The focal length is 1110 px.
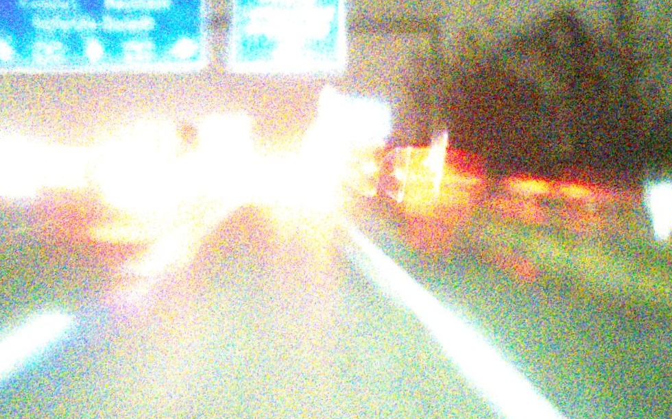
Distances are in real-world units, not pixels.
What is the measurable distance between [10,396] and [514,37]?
3371 cm

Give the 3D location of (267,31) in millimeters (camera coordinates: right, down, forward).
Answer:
(-2877, -7050, 45729)

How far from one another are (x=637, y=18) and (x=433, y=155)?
518 inches

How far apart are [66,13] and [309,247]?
1369cm

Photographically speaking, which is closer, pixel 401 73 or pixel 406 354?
pixel 406 354

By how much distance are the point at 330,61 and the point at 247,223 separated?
7292 millimetres

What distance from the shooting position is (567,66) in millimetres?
37486

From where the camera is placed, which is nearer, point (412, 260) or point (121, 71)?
point (412, 260)

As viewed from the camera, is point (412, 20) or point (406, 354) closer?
point (406, 354)

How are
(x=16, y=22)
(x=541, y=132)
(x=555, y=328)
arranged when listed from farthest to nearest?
(x=16, y=22) > (x=541, y=132) > (x=555, y=328)

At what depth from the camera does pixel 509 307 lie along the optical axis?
12.3 meters

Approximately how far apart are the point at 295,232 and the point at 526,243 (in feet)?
85.1

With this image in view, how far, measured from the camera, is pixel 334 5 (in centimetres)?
4581

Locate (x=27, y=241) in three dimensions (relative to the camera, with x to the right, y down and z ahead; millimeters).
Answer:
(-12785, 1242, 45685)

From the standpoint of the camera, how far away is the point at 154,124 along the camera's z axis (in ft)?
151

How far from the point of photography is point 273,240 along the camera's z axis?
46.3m

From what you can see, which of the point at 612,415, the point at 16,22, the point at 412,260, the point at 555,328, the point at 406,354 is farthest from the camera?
the point at 16,22

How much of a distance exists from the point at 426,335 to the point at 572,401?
2957 mm

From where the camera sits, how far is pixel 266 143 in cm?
4615

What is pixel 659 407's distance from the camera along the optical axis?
286 inches

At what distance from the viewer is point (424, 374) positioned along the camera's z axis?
8.25 metres

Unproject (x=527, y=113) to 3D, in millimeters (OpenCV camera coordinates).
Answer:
(7221, -3466, 41812)

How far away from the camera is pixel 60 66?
45443 mm
